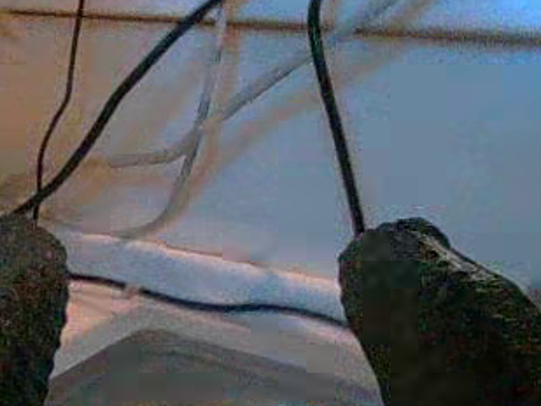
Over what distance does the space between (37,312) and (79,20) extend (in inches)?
17.02

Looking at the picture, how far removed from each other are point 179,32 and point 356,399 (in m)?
0.231

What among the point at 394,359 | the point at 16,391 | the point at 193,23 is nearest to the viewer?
the point at 16,391

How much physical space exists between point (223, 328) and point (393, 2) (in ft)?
0.734

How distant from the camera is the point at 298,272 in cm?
47.8

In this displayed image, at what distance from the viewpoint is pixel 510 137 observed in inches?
16.05

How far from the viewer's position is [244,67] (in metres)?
0.451

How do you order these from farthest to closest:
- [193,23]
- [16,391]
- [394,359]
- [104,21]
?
[104,21] → [193,23] → [394,359] → [16,391]

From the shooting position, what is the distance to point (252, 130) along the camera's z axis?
0.460m

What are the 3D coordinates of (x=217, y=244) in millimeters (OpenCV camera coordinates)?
(-38, 29, 493)

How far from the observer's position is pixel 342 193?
450mm

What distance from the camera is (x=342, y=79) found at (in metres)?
0.432

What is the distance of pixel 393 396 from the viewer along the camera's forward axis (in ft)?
0.302

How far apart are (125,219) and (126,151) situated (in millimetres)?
54

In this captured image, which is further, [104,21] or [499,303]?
[104,21]

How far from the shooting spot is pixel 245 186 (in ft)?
1.553

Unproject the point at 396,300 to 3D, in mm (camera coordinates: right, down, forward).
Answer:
(15, 12, 92)

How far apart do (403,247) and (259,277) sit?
1.270 feet

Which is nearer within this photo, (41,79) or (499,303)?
(499,303)

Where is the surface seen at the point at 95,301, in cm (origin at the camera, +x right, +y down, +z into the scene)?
(-12.3, 6.9, 47.9)

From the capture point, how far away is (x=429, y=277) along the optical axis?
0.284ft

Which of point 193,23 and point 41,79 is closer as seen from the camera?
point 193,23

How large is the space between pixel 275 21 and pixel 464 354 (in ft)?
1.246
